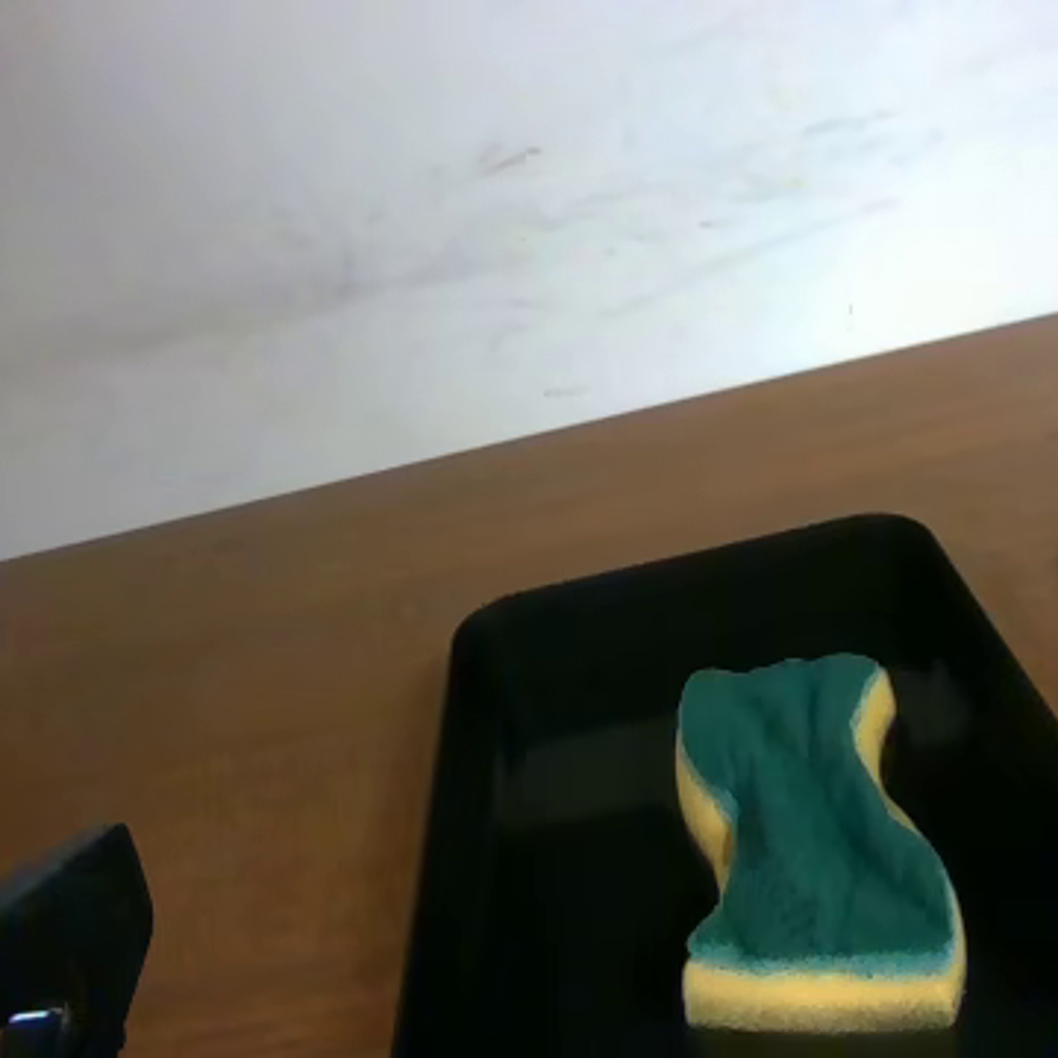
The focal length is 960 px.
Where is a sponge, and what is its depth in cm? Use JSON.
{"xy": [827, 950], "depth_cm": 22.9}
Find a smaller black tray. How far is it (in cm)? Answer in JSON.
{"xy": [565, 886], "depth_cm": 30.9}
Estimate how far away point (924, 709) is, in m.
0.337
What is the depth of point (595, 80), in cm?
53.0
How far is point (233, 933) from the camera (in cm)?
32.5
